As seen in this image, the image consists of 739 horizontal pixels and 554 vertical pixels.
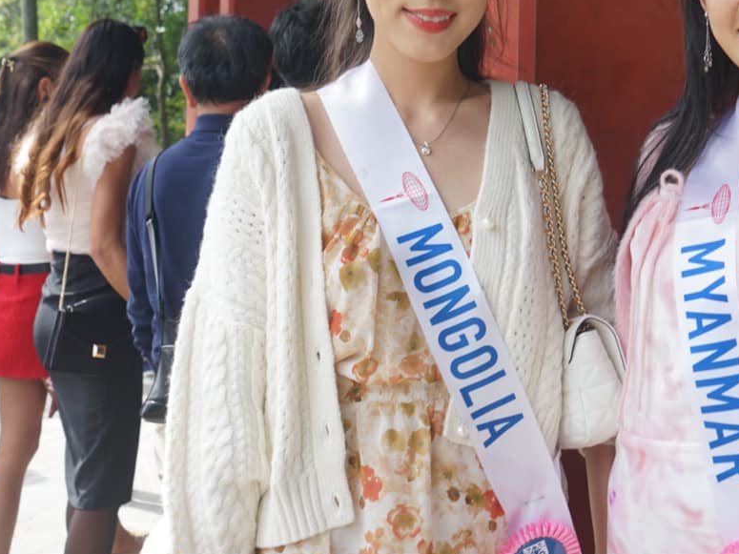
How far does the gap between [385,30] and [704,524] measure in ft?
2.61

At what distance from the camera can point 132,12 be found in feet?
53.7

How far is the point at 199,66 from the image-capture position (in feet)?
9.72

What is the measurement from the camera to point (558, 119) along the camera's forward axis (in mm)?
1670

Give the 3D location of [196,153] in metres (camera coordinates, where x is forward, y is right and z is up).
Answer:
(2.86, -0.41, 0.30)

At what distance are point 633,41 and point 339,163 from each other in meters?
0.77

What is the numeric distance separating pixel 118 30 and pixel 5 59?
0.55 meters

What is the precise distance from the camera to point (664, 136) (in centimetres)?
165

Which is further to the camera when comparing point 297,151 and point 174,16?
point 174,16

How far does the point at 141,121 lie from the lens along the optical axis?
3357mm

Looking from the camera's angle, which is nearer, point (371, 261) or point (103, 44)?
point (371, 261)

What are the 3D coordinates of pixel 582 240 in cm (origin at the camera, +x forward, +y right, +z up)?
(165, 31, 5)

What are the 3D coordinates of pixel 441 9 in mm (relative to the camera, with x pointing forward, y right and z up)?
(1573, 100, 371)

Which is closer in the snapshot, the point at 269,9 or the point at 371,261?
the point at 371,261

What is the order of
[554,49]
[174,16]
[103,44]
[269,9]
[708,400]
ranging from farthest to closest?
[174,16] > [269,9] > [103,44] > [554,49] > [708,400]

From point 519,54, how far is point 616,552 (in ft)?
3.13

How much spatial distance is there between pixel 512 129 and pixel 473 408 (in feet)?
1.33

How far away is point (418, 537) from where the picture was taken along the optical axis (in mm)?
1541

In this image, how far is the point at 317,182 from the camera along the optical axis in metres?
1.56

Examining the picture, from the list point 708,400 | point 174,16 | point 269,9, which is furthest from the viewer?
point 174,16

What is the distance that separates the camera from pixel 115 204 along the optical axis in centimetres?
328

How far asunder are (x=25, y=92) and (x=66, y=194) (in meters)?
0.42

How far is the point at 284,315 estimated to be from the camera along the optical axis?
1497mm
